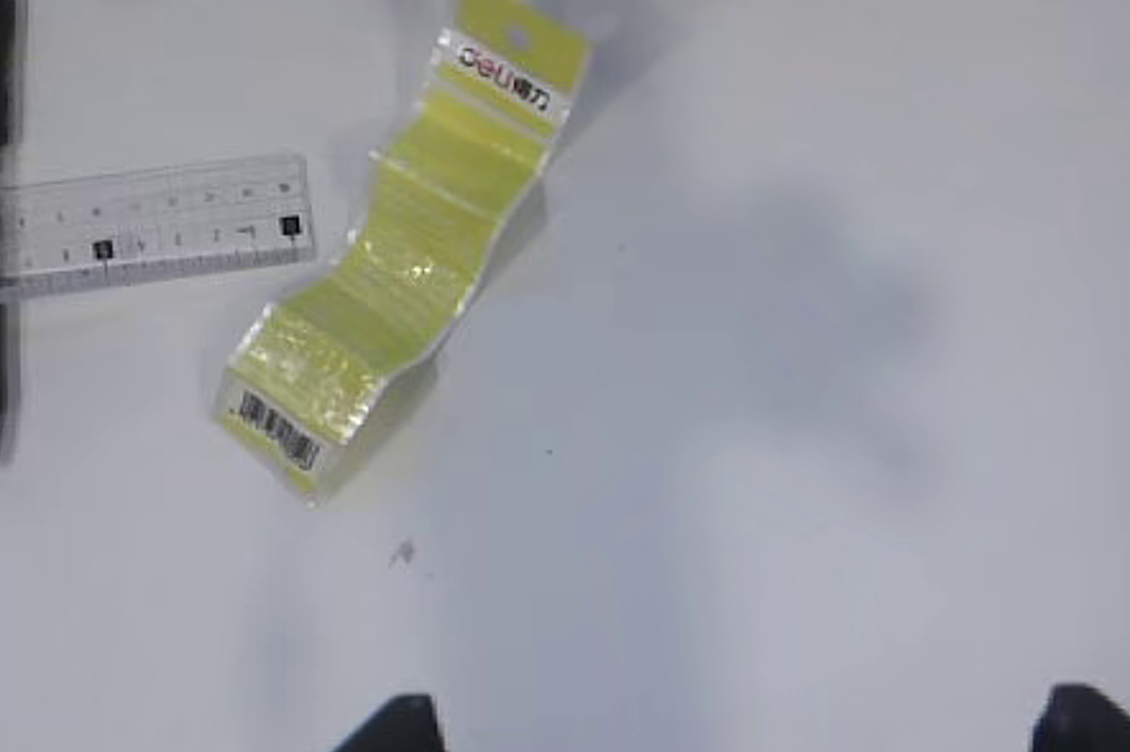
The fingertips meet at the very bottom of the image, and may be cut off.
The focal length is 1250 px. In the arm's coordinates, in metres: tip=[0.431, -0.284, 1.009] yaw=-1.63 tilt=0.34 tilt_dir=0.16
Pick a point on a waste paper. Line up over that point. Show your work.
Waste paper: pixel (397, 269)
Where the gripper would land: (779, 482)
Gap right in the picture ≈ -0.105 m
Gap up in the picture ≈ 0.059 m
Picture right, in the arm's axes = (cos(yaw), sin(yaw)) = (cos(-1.63), sin(-1.63)) = (-0.059, -0.998)
Picture up, in the arm's axes = (-sin(yaw), cos(yaw)) = (0.998, -0.059)
Move = gap right × picture right + gap up × picture up = -0.105 × (-0.059, -0.998) + 0.059 × (0.998, -0.059) = (0.065, 0.101) m
New position = tip + move = (0.431, -0.284) + (0.065, 0.101) = (0.496, -0.183) m
Distance to move = √(0.065² + 0.101²) = 0.120 m
Lined up before moving (within 0.02 m)? 0.120 ≥ 0.02, so no
